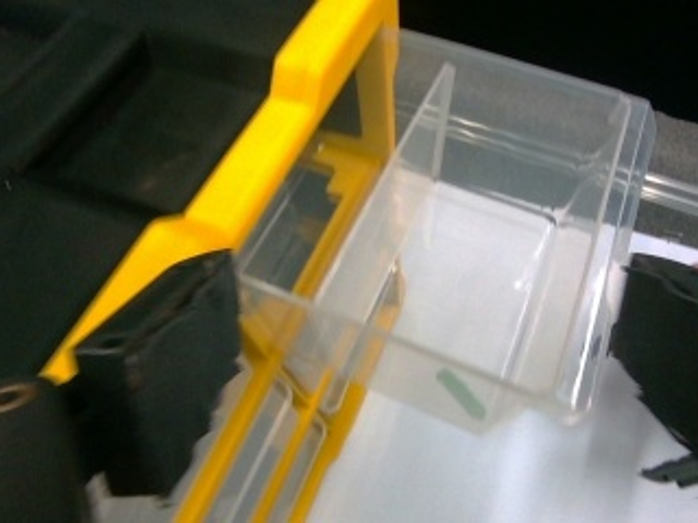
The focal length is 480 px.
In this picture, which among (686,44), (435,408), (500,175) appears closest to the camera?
(435,408)

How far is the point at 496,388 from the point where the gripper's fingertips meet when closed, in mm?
35

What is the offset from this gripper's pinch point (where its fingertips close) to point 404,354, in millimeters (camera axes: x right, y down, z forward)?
(-2, 18, 20)

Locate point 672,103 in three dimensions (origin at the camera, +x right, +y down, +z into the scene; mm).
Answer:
(827, -404, 1143)

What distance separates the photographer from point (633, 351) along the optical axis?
0.086 m

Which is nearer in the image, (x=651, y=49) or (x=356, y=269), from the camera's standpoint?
(x=356, y=269)

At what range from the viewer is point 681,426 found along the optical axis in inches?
2.95

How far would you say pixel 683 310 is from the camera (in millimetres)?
74

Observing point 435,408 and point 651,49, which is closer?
point 435,408

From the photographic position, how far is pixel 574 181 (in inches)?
7.71

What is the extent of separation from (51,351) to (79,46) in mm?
110

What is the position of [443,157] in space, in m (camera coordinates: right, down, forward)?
(0.046, -0.050, 0.226)

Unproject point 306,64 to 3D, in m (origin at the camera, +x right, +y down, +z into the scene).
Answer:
(-0.013, -0.063, 0.151)

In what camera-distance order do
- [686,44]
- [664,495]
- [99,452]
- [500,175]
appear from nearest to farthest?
[99,452], [500,175], [664,495], [686,44]

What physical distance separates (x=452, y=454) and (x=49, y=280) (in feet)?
1.112

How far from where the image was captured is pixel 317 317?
0.137 meters

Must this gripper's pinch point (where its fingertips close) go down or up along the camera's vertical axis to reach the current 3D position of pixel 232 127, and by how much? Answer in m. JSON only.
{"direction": "up", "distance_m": 0.050}

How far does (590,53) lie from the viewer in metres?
1.121

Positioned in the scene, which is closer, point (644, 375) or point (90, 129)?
point (644, 375)

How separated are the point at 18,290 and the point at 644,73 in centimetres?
135.8

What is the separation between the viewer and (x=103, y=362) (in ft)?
0.215

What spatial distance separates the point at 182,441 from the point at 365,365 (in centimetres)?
9.6

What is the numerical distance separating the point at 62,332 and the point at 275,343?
88 mm

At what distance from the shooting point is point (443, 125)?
0.205 m

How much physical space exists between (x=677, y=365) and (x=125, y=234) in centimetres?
12.5

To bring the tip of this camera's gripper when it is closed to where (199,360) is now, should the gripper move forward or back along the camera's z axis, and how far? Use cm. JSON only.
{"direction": "back", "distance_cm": 3.2}

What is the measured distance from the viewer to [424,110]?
0.586 feet
